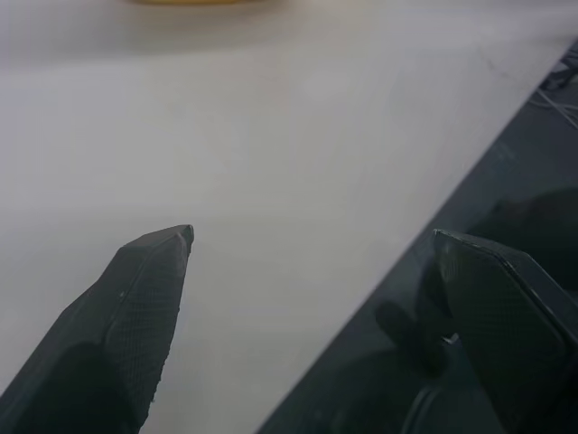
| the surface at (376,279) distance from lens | 6.0 in. |
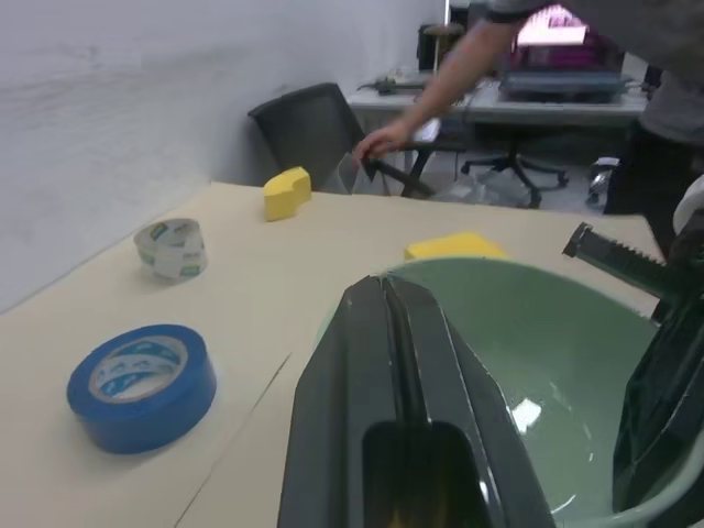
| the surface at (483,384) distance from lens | 2.5 in. |
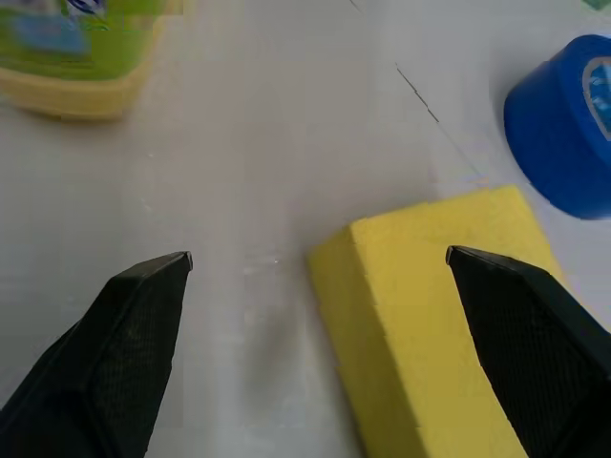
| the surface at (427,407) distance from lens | 4.6 in. |
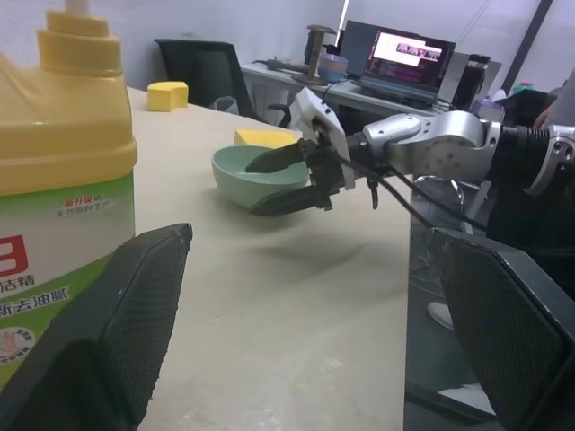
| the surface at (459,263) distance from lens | 3.4 in. |
